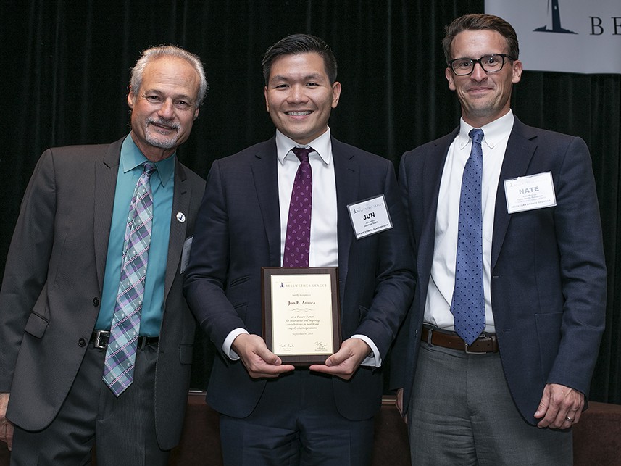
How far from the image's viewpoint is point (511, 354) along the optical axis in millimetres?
1999

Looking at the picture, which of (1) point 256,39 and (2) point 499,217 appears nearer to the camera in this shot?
(2) point 499,217

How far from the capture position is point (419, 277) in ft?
7.17

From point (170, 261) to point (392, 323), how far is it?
31.6 inches

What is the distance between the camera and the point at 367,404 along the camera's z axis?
2057 mm

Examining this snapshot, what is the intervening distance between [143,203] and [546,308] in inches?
55.8

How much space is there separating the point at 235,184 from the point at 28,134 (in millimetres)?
2472

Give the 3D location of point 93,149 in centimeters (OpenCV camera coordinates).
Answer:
(-81, -31, 230)

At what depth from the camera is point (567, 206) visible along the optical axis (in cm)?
201

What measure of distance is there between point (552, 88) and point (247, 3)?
7.03 feet

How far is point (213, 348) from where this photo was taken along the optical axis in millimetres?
4004

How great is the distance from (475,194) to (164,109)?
1152mm

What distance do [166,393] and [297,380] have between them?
485 millimetres

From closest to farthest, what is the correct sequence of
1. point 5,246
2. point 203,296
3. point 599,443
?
1. point 203,296
2. point 599,443
3. point 5,246

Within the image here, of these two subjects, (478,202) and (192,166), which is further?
(192,166)

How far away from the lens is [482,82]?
7.16 ft

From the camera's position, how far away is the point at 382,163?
7.41 feet

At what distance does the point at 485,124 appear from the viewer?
2245 mm

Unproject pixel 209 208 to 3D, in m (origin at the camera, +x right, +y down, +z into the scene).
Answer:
(-0.35, -0.09, 2.15)

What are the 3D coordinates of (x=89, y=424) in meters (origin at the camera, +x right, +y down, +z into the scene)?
(-0.75, 0.65, 2.10)

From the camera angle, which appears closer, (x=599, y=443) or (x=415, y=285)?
(x=415, y=285)

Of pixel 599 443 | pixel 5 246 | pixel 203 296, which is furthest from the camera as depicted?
pixel 5 246

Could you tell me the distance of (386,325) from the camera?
2.02 metres
